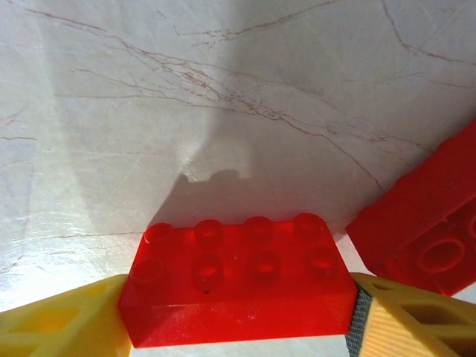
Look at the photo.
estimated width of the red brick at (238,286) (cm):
3.5
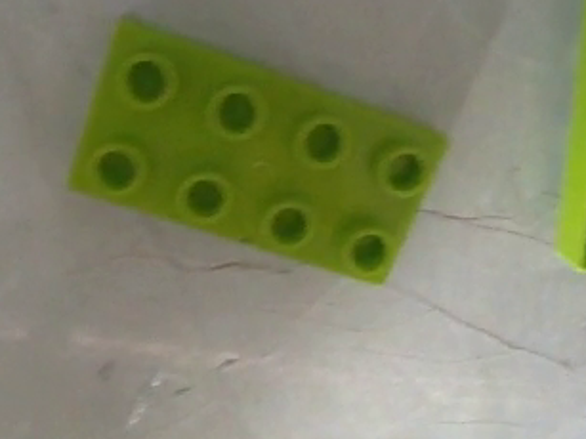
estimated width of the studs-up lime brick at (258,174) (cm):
3.1
